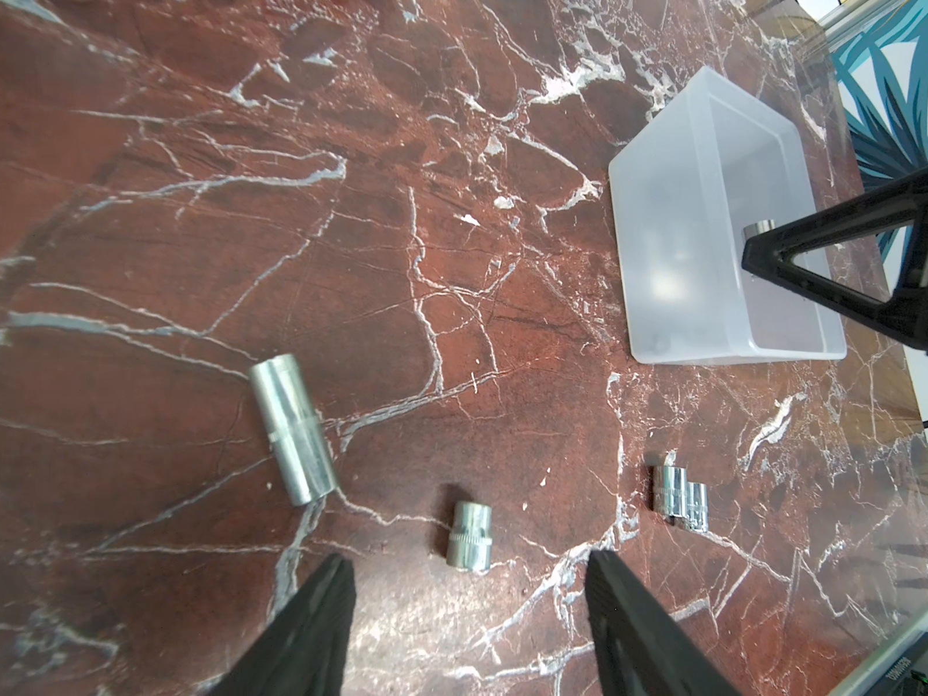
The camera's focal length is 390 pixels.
### If the long socket at [296, 430] were pushed straight away from the short socket at [471, 536], which way would it move from the camera's view, left or right?
left

### With x counting up from the image's left edge, would assigning the long socket at [296, 430]'s x to the short socket at [471, 536] by mistake give an x that is too large or too small?
too small

